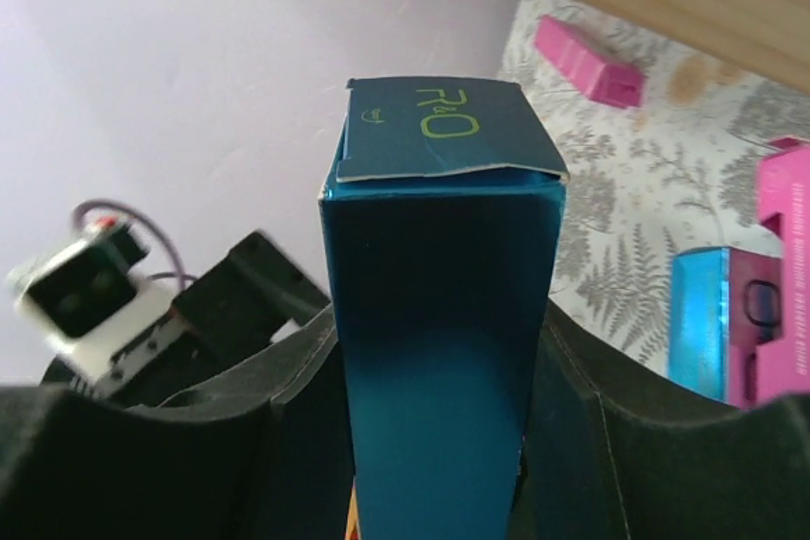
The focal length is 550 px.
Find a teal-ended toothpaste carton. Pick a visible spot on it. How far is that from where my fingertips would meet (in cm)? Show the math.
Where the fingertips would meet: at (443, 296), depth ≈ 14.9 cm
Teal-ended toothpaste carton: at (443, 194), depth ≈ 8.5 cm
Forward = object depth - fingertip depth = 8.5 - 14.9 = -6.4 cm
Right of the fingertips ≈ 0.1 cm
Down from the fingertips ≈ -2.4 cm
Total distance = √(forward² + right² + down²) = √((-6.4)² + 0.1² + (-2.4)²) = 6.8 cm
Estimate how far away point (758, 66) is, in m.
0.237
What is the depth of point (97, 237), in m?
0.289
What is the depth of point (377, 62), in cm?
75.2
